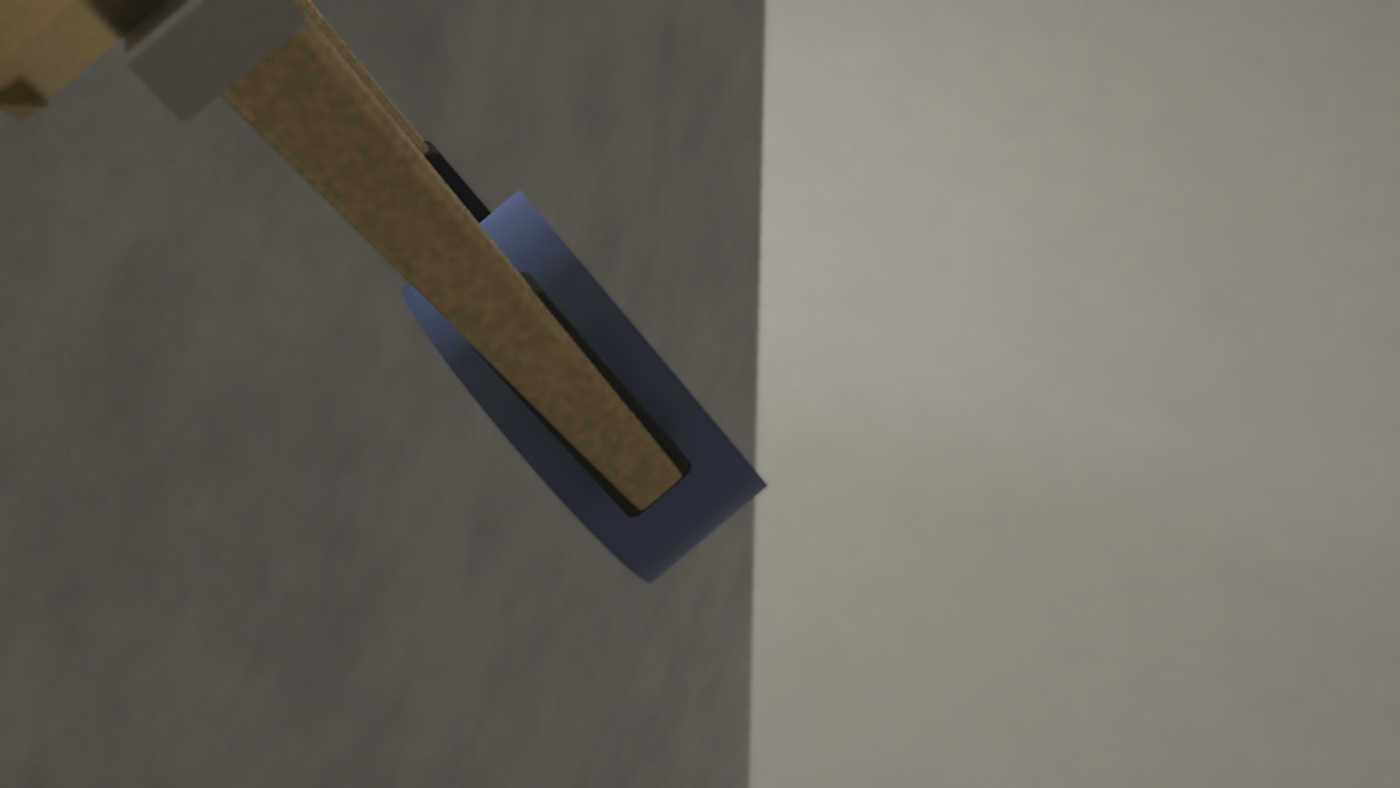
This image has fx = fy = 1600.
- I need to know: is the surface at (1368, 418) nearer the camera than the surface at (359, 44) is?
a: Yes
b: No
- b
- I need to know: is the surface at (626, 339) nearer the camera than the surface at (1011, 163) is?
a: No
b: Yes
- b
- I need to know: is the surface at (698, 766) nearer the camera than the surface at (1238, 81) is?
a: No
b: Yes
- b
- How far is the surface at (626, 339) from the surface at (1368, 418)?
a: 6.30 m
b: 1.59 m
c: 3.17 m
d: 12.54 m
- b
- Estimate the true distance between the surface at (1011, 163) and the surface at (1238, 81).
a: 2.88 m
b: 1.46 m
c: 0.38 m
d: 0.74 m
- c
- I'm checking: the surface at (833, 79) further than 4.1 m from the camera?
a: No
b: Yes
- a
